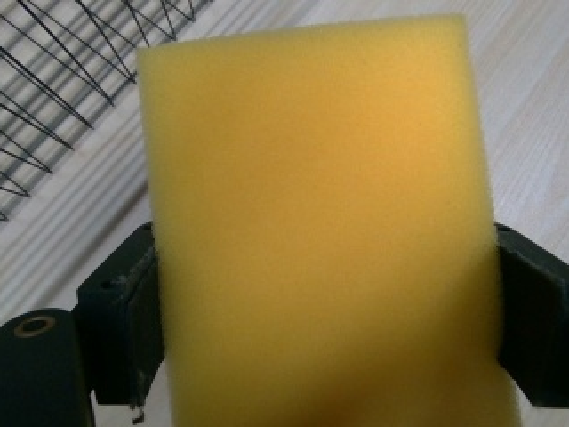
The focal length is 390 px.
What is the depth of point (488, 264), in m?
0.078
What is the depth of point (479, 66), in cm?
18.6
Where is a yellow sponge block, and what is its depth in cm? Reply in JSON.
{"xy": [320, 198], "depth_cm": 7.2}
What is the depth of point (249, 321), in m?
0.073
